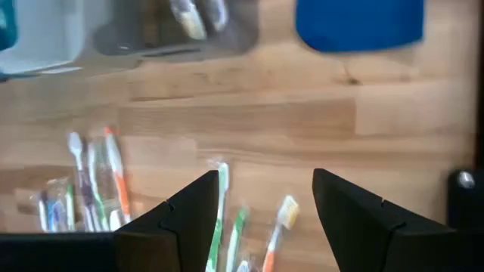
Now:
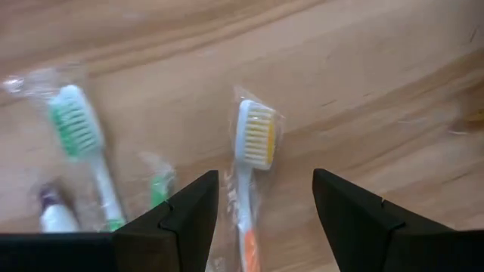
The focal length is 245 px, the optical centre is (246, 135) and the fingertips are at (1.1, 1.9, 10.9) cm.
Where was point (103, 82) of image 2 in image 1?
[236, 165]
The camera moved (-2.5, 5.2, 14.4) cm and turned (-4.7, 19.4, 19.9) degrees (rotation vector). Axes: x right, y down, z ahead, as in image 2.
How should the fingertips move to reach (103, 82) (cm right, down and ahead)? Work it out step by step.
Same point in image 1: (236, 165)
Lens distortion: small
Without the rotation = (236, 165) rotated by (4.7, -19.4, -19.9) degrees = (159, 163)
Disparity in y = 163 - 82 = 81 px
Pixels from centre = 163 - 135 = 28 px
Depth = (focal length * move down - pixels from centre * move ahead) / disparity = (245 * 5.2 - 28 * 14.4) / 81 = (1274 - 403.2) / 81 = 870.8 / 81 = 10.8 cm
Right of the camera = (x - centre x) * depth / focal length = (103 - 246) * 10.8 / 245 = -6.3 cm
Down from the camera = (y - centre y) * depth / focal length = (82 - 135) * 10.8 / 245 = -2.3 cm
From the fingertips = (right, down, depth) - fingertips = (-6.3, -2.3, 10.8) - (1.1, 1.9, 10.9) = (-7.4, -4.2, -0.1) cm
Is that point where the fingertips would close? no
